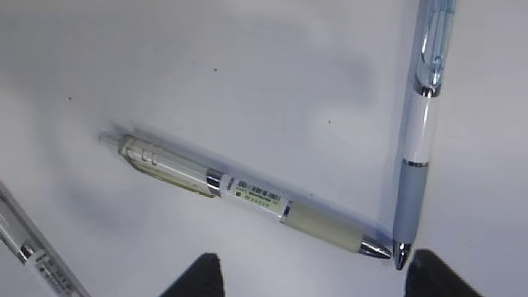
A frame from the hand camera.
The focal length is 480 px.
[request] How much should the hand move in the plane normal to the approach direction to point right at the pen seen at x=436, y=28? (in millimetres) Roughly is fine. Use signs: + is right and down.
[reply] (54, -42)
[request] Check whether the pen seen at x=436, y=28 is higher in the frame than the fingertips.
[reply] yes
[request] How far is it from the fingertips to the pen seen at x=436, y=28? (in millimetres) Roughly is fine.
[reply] 124
